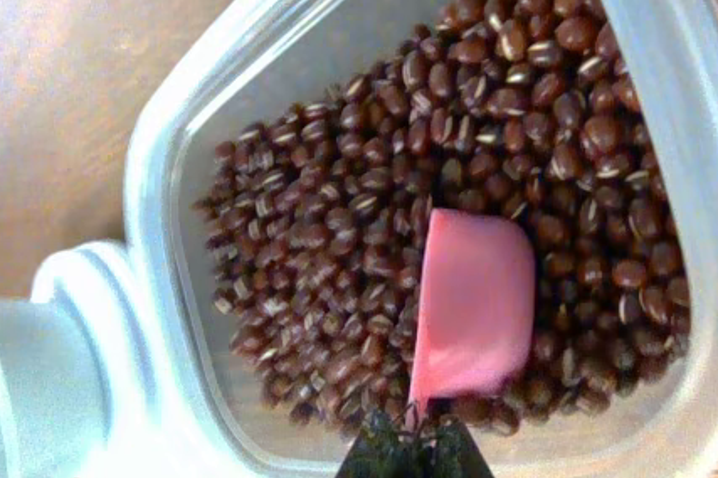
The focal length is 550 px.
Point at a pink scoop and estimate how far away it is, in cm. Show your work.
Position in the image: (476, 292)
Endpoints: (467, 392), (485, 218)
Apparent size = sqrt((485 - 467)^2 + (392 - 218)^2) = 175 px
True size ≈ 3.5 cm
Distance = focal length * true size / apparent size = 550 * 3.5 / 175 = 11.0 cm
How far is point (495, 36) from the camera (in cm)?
11.5
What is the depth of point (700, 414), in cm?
7.2
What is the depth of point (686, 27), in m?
0.067
